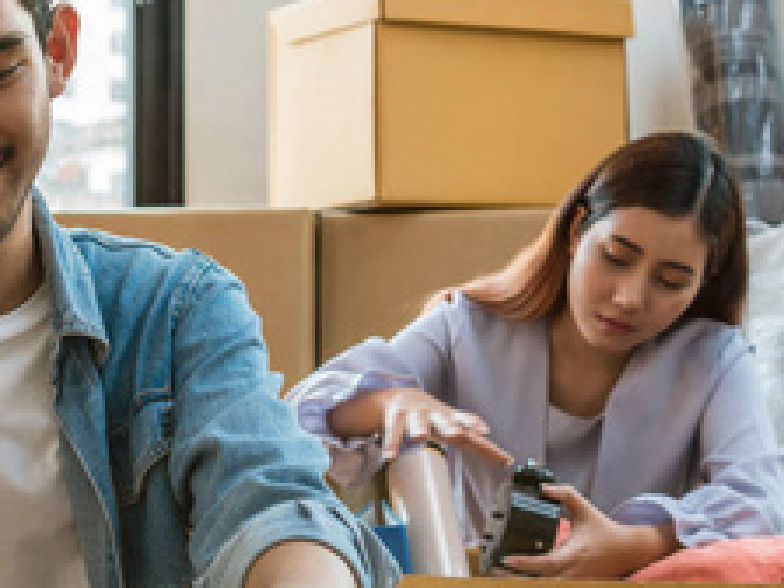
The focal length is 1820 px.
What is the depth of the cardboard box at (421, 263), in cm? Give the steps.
Endpoints: (318, 221), (549, 215)
Physical span ≈ 30.2 cm
Apparent span = √((549 − 318)² + (221 − 215)²) = 231 px
Depth = focal length × physical span / apparent span = 1820 × 30.2 / 231 = 237.9 cm
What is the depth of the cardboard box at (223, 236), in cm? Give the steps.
Endpoints: (57, 213), (293, 385)
Physical span ≈ 37.7 cm
Apparent span = √((293 − 57)² + (385 − 213)²) = 292 px
Depth = focal length × physical span / apparent span = 1820 × 37.7 / 292 = 235.0 cm
